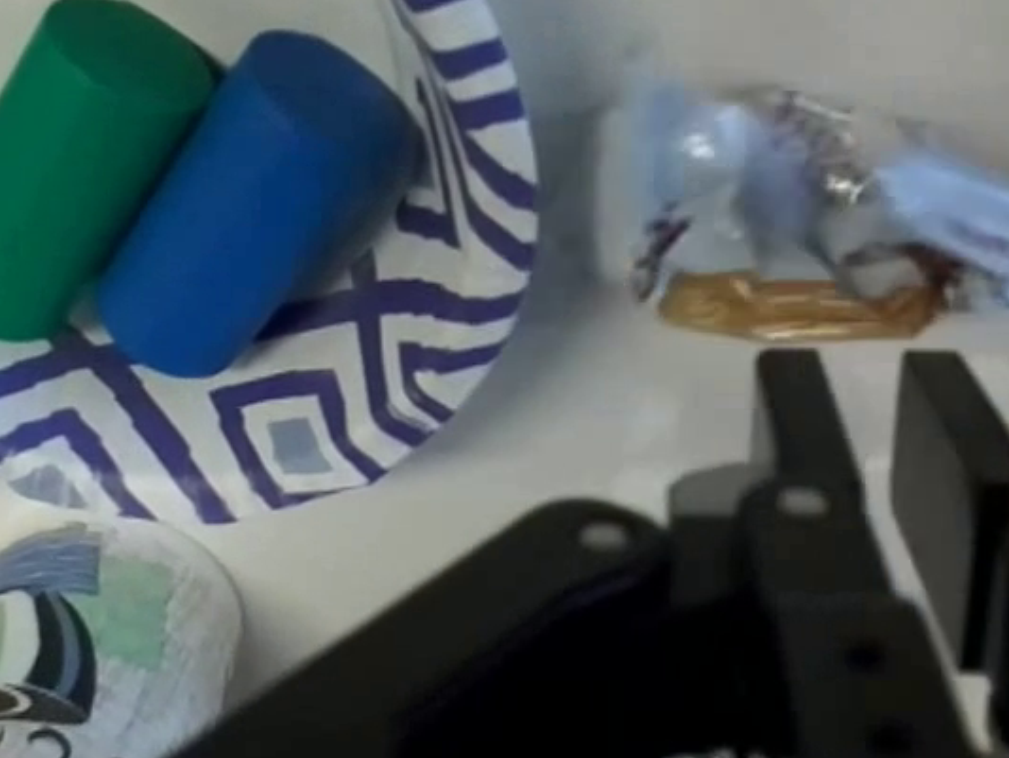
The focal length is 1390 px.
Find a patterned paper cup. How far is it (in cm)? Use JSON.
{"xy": [51, 692], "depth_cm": 27.0}
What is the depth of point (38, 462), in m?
0.259
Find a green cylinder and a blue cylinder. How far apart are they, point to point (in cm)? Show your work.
Green cylinder: at (110, 82), depth: about 22.0 cm
Blue cylinder: at (295, 163), depth: about 22.3 cm
Offset across the image: about 3.2 cm
Depth offset = 22.3 - 22.0 = 0.3 cm
Distance = sqrt(offset across the image^2 + depth offset^2) = sqrt(3.2^2 + 0.3^2) = 3.2 cm
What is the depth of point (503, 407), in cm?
28.9
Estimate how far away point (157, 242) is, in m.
0.236
